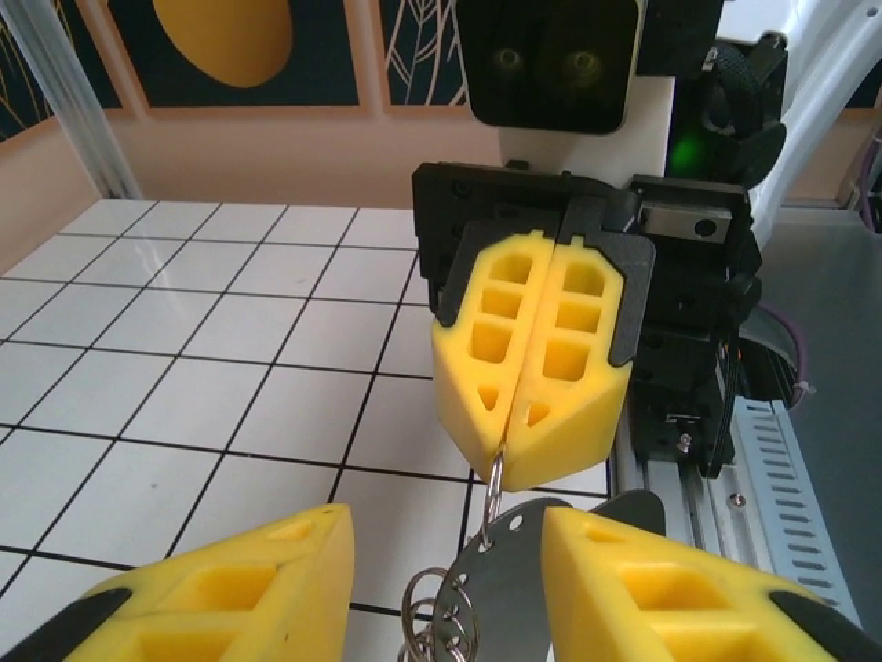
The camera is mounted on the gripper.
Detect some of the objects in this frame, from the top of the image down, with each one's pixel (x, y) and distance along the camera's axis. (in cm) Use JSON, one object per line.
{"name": "framed wall art", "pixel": [182, 54], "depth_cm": 69.9}
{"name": "framed wall art", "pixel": [419, 57], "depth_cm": 65.1}

